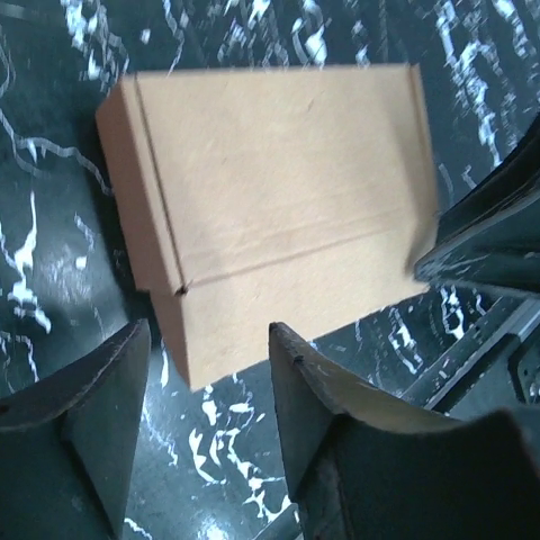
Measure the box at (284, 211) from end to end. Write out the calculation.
Actual span ≈ 13.4 cm
Edge pixels: (251, 71), (314, 335)
Span in pixels = √((314 - 251)² + (335 - 71)²) = 271 px
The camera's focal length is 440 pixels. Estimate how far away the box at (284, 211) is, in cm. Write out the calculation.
Depth = focal length · actual span / span in pixels = 440 · 13.4 / 271 = 21.8 cm
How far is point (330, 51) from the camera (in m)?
0.30
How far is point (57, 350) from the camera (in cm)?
21.1
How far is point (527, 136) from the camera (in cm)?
24.6
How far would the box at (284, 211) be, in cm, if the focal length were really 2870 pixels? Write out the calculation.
Depth = focal length · actual span / span in pixels = 2870 · 13.4 / 271 = 141.9 cm
